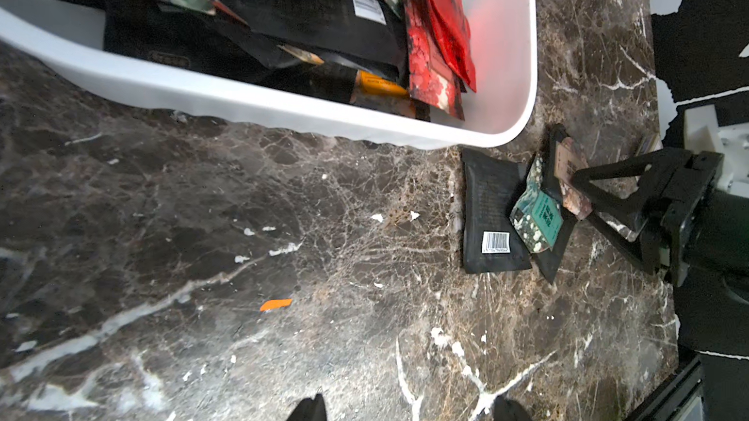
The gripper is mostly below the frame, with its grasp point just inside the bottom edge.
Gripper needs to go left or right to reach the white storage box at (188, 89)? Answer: left
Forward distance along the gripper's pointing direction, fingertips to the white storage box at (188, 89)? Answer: approx. 4.3 cm
